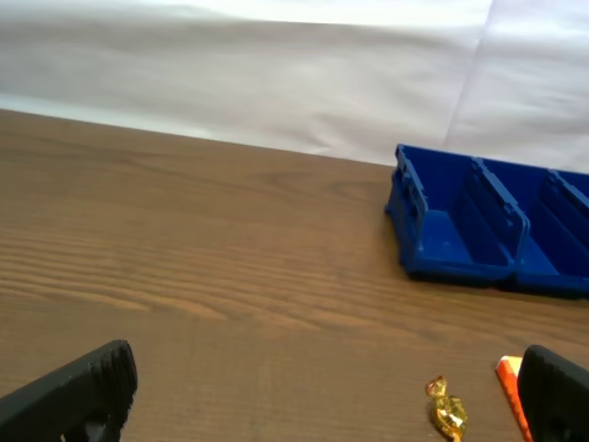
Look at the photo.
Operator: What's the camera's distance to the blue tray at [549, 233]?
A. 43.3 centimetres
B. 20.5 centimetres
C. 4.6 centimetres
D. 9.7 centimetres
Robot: A.
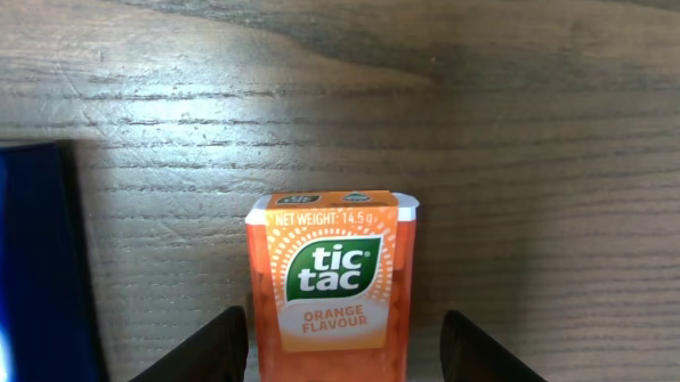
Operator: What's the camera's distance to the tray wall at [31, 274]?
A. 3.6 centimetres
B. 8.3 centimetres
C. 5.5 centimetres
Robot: B.
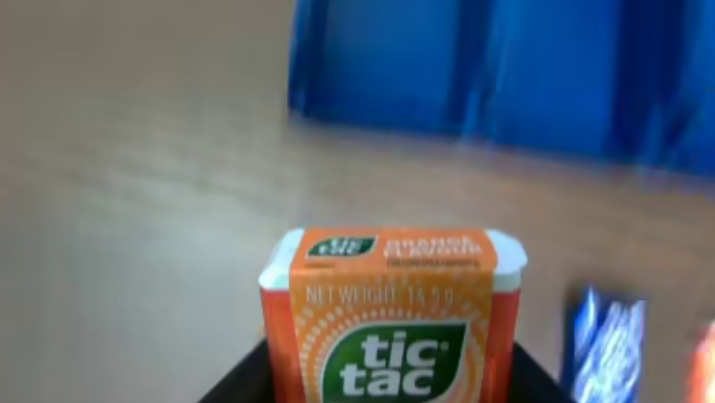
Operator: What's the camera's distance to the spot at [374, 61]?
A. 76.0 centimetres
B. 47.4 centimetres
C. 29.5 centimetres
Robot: C.
